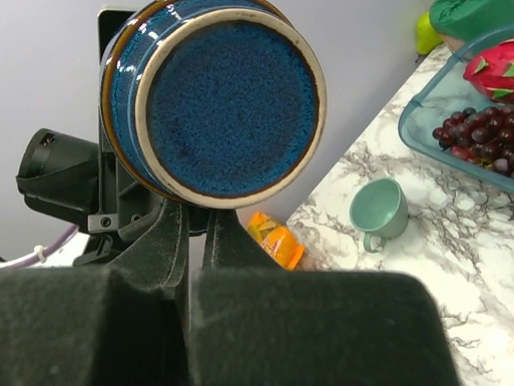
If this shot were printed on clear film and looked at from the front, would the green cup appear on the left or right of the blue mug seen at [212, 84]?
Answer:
Right
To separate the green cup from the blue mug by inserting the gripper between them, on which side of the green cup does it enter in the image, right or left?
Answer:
Left
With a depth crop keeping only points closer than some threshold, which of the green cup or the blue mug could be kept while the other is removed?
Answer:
The blue mug
